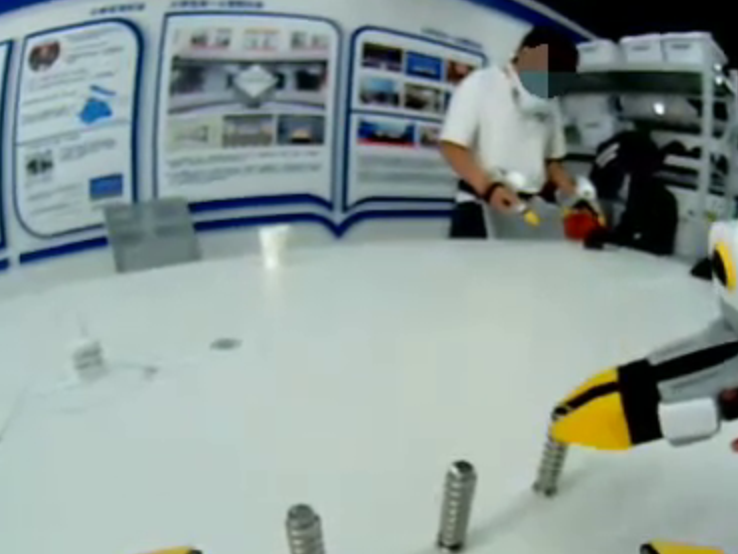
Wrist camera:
Input: Guess how far the spot at (653, 61) is from the lens. A rough figure will do.
Output: around 6 feet
Input: depth of the spot at (405, 45)
A rough figure will do.
Output: around 8 feet
Input: Give me the depth of the spot at (565, 17). A rough figure will do.
Output: around 9 feet
Input: I'd like the distance from the camera to the spot at (627, 259). A rough figure will do.
Output: around 4 feet
Input: What distance is the spot at (287, 305) from the camera at? A rough figure will do.
Output: around 2 feet
